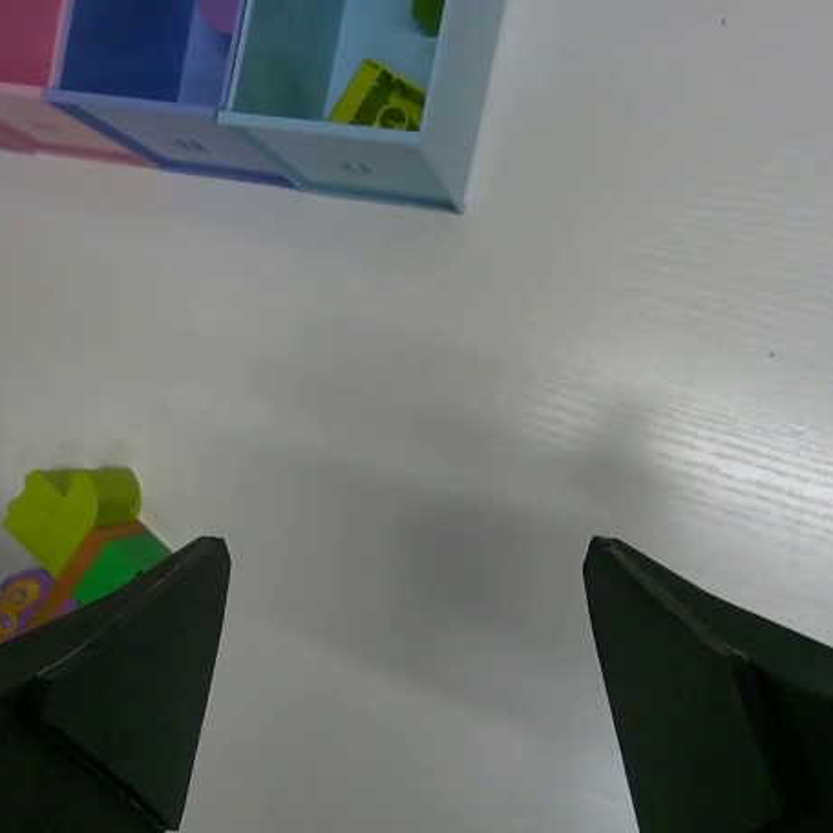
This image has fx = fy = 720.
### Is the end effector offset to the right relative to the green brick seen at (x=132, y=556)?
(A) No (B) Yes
B

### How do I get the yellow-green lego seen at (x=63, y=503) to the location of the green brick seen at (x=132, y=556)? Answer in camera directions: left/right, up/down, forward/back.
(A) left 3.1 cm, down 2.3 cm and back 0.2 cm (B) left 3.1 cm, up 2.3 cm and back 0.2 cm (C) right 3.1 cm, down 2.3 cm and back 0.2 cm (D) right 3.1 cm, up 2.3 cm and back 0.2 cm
C

